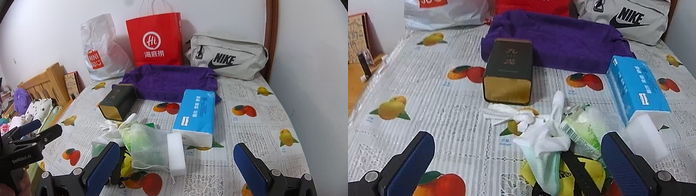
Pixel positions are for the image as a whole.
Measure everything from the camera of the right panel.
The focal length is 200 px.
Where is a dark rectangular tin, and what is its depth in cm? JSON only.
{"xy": [509, 72], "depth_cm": 32.3}
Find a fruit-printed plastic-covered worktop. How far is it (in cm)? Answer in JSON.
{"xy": [444, 98], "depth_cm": 35.3}
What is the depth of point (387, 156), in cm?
24.4
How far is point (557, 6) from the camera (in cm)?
56.9
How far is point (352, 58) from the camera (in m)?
0.668
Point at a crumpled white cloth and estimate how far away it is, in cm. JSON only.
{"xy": [548, 133], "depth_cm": 24.7}
